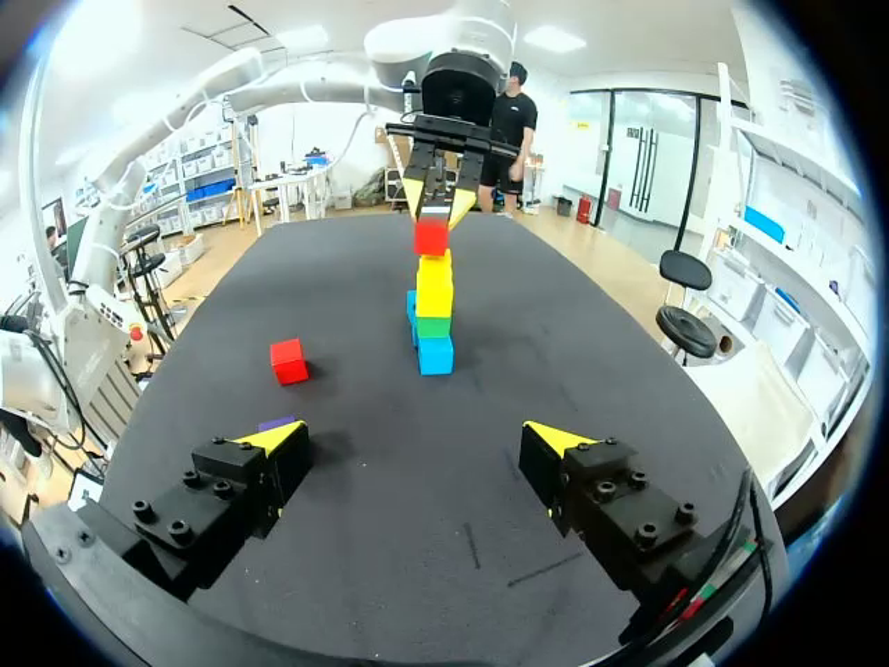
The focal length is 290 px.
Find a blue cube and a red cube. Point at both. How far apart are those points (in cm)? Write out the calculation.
Blue cube: at (436, 350), depth ≈ 27.0 cm
Red cube: at (288, 361), depth ≈ 24.6 cm
Gap in the image plane ≈ 13.6 cm
Depth gap = 27.0 - 24.6 = 2.4 cm
Straight-line distance = √(gap in the image plane² + depth gap²) = √(13.6² + 2.4²) = 13.8 cm
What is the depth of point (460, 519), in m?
0.167
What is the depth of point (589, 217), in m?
3.962
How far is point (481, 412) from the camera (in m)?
0.246
